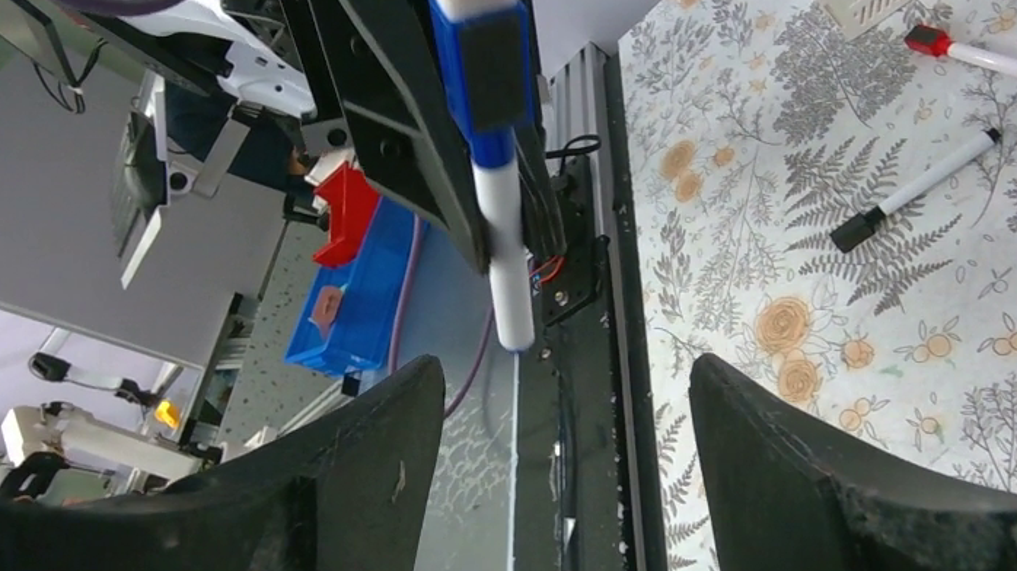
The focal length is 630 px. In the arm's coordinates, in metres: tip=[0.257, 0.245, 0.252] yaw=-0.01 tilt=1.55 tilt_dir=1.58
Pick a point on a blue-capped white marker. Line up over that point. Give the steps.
Blue-capped white marker: at (480, 16)
Spot straight below the gripper: (973, 554)
Gap right in the image ≈ 0.050 m (measured in the arm's xy plane; from this camera angle, the point appears left of the landing spot)
Gap up in the image ≈ 0.014 m
Image right, in the arm's axes = (cos(yaw), sin(yaw)) = (cos(-0.01), sin(-0.01)) = (1.000, -0.010)
Image up, in the arm's axes = (-sin(yaw), cos(yaw)) = (0.010, 1.000)
Move = gap right × image right + gap up × image up = 0.050 × (1.000, -0.010) + 0.014 × (0.010, 1.000) = (0.050, 0.013) m
Target = tip + move = (0.257, 0.245) + (0.050, 0.013) = (0.307, 0.258) m
Length of the move = √(0.050² + 0.013²) = 0.052 m
Already lined up (within 0.02 m)? 0.052 ≥ 0.02, so no
